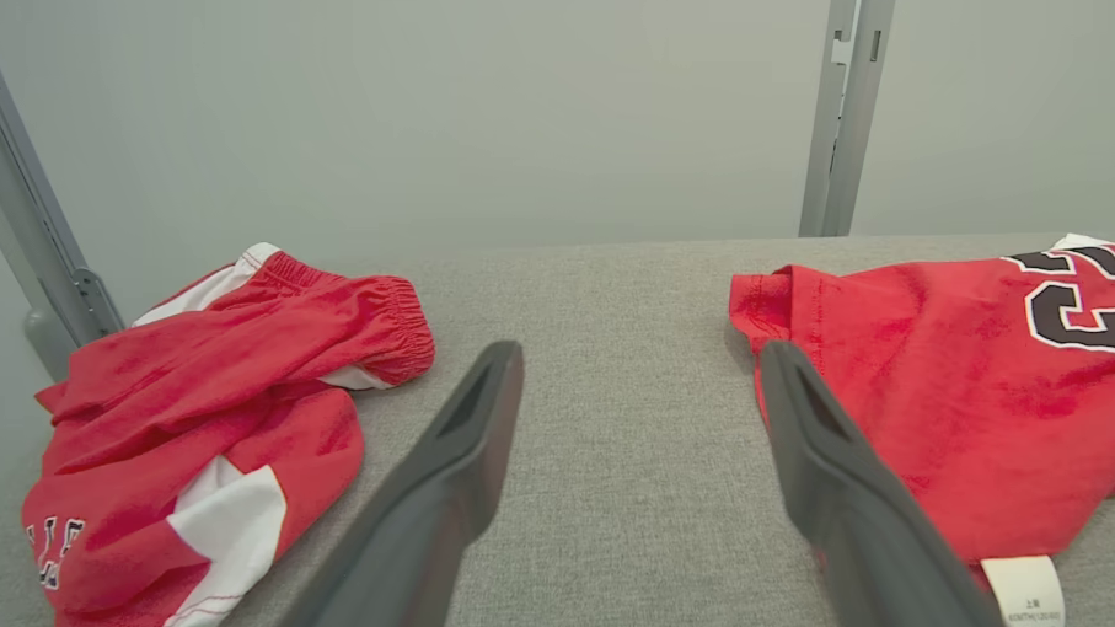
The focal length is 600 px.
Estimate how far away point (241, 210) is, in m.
0.766
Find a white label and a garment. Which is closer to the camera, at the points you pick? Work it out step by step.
White label: at (1027, 588), depth ≈ 20.1 cm
Garment: at (202, 459), depth ≈ 24.4 cm
Comparison: 20.1 < 24.4
Closer to the camera: white label
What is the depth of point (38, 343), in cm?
65.6
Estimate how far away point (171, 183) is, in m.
0.744
